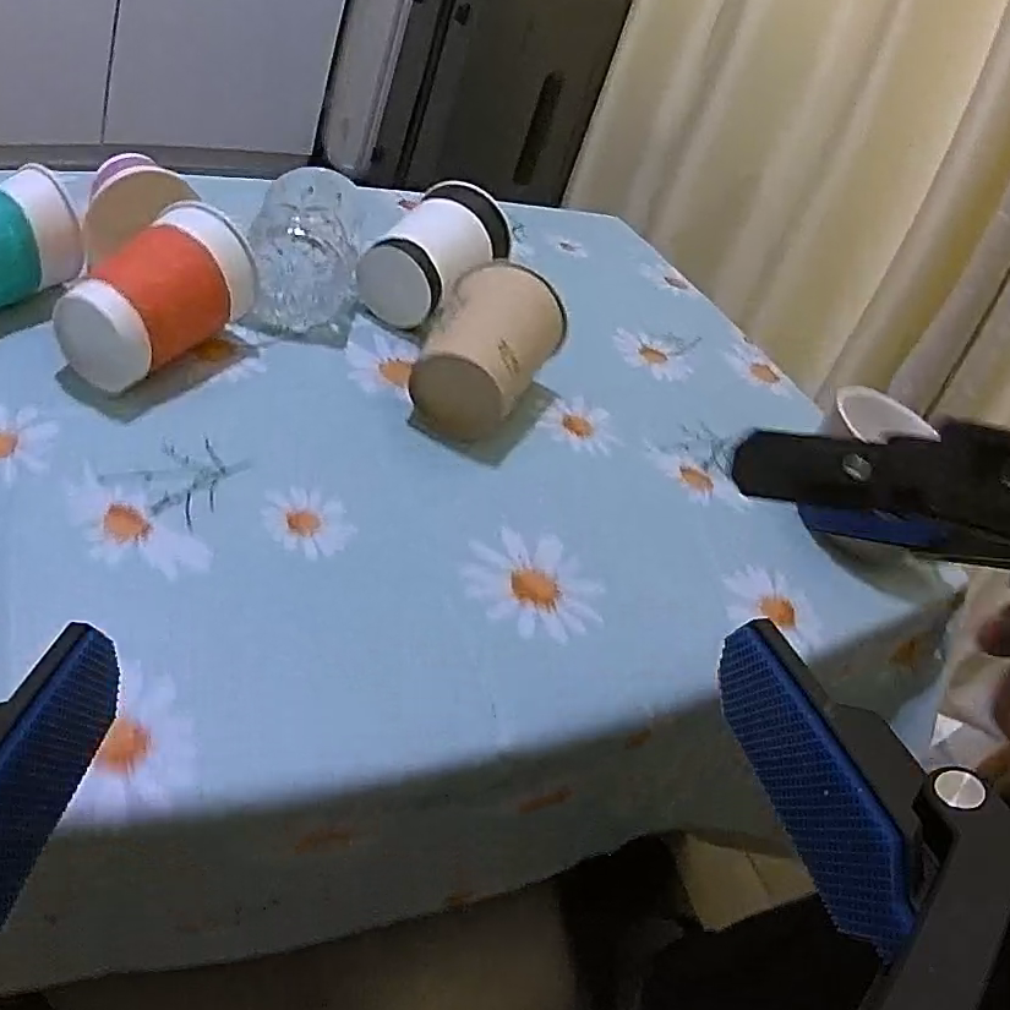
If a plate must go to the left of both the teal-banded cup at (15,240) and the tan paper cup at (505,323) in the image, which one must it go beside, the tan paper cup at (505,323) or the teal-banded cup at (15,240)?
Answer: The teal-banded cup
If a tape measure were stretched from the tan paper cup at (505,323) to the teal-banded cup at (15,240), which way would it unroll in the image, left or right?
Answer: Left
